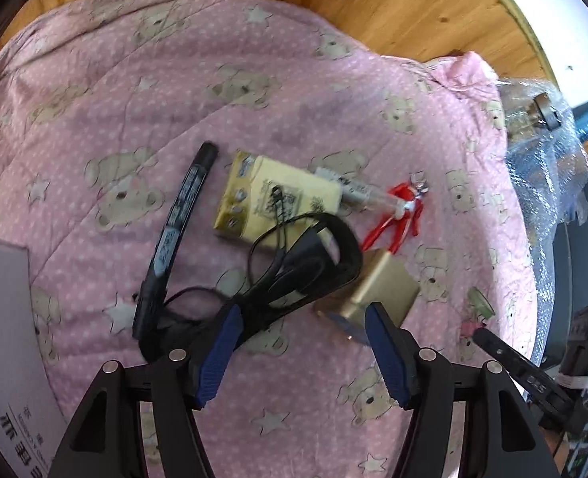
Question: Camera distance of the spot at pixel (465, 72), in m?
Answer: 0.235

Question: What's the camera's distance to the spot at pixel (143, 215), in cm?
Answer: 14.1

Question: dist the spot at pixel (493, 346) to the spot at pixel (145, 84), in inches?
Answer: 15.5

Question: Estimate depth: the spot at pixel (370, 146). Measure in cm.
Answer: 21.6

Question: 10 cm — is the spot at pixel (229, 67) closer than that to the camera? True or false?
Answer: false

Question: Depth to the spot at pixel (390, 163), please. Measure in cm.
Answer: 22.3

